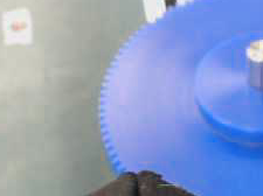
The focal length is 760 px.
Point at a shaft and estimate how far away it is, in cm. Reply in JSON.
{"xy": [261, 63], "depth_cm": 30.3}
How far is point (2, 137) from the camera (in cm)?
40.9
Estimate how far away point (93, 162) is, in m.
0.390
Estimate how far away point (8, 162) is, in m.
0.398
